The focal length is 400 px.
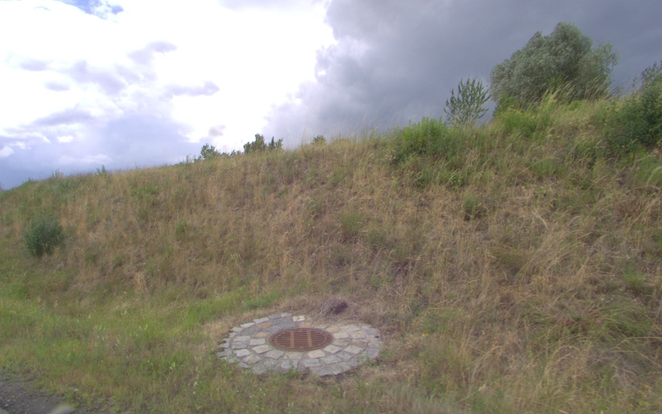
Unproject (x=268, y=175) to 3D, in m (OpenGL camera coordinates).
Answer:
(-1.71, 0.83, -10.86)

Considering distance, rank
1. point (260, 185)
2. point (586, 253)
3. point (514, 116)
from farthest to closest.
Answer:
point (260, 185) > point (514, 116) > point (586, 253)

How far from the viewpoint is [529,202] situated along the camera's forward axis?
22.7 feet

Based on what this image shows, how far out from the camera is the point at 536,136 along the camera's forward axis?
8451 mm

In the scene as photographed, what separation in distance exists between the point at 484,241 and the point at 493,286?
41.4 inches

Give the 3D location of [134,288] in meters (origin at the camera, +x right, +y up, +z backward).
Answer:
(-4.22, -1.68, -8.40)

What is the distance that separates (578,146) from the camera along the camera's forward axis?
23.8 feet

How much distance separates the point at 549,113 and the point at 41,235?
1384 cm

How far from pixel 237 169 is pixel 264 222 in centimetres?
339

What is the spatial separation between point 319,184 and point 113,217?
720 cm

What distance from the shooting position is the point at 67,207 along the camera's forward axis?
1481 cm

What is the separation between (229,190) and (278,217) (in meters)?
2.73

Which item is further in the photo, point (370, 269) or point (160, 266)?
point (160, 266)

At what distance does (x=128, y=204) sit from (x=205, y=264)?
6.31 meters

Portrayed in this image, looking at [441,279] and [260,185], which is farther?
[260,185]

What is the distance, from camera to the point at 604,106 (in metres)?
8.34

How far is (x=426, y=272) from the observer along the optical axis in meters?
6.23

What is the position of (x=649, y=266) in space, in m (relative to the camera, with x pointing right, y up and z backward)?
(4.11, -0.74, -5.34)

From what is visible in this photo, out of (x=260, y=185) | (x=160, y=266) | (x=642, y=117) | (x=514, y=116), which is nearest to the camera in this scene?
(x=642, y=117)

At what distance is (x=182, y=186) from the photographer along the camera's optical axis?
1172 centimetres

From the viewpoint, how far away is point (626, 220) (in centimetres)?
608

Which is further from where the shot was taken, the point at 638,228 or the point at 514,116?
the point at 514,116

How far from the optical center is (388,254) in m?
6.64
